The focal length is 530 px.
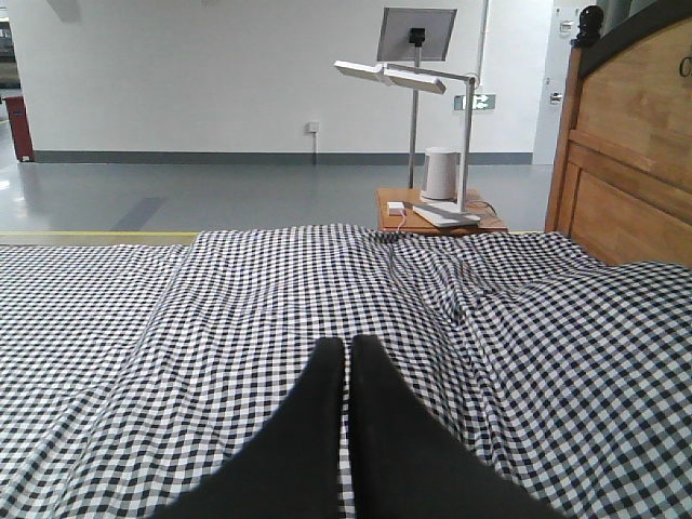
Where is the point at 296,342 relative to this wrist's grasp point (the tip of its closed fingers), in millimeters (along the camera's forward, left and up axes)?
(735, 78, -128)

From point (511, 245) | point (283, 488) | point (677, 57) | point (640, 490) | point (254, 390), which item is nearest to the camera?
point (283, 488)

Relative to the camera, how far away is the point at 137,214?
133.90 inches

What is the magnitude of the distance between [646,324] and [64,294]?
1159 mm

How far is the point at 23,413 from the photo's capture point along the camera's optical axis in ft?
2.752

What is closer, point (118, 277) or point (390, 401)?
point (390, 401)

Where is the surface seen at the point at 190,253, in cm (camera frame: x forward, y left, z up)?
(130.7, 37.7, -2.4)

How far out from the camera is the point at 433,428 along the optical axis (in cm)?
8.3

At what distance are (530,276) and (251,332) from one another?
693 mm

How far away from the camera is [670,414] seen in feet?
2.028

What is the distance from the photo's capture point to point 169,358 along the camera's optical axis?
0.836 m

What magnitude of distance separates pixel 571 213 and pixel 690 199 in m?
0.536

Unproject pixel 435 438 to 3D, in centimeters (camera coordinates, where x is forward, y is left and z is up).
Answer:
(7.8, -1.3, -2.8)

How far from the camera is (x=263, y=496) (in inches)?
2.43

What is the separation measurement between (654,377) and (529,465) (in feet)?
0.629

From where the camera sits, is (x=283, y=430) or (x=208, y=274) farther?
(x=208, y=274)

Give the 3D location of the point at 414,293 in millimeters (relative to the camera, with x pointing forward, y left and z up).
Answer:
(1085, -141, -102)

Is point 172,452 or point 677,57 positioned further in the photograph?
point 677,57

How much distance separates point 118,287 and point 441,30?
1493 millimetres

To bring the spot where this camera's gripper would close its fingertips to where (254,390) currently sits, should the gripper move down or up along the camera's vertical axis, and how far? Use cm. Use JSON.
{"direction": "down", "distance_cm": 17.7}

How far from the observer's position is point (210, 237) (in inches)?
55.46

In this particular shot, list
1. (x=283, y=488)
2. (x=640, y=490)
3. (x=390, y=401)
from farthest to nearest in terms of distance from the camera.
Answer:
1. (x=640, y=490)
2. (x=390, y=401)
3. (x=283, y=488)

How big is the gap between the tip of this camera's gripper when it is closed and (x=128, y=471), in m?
0.588

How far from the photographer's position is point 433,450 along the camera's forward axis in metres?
0.074

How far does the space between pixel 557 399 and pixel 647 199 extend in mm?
551

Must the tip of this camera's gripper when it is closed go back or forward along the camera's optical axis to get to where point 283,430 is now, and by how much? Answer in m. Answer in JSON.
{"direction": "back", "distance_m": 0.039}

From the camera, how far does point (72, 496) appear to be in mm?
591
